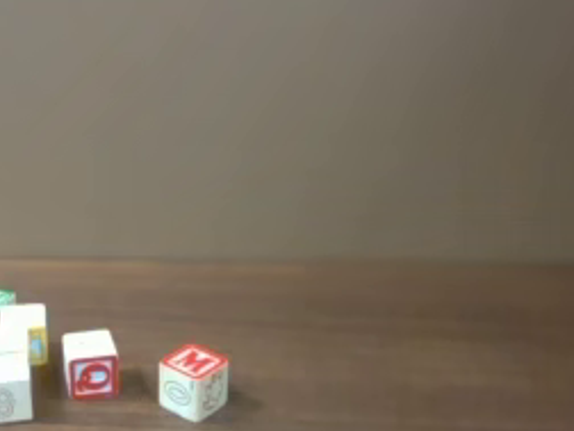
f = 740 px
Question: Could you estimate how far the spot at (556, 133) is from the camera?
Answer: About 63.6 cm

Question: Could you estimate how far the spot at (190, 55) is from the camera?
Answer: About 56.8 cm

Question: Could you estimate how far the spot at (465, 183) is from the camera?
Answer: About 64.2 cm

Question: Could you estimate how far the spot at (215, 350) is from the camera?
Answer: About 49.2 cm

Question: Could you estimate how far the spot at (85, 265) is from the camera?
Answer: About 59.9 cm

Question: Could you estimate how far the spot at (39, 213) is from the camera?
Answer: About 59.6 cm

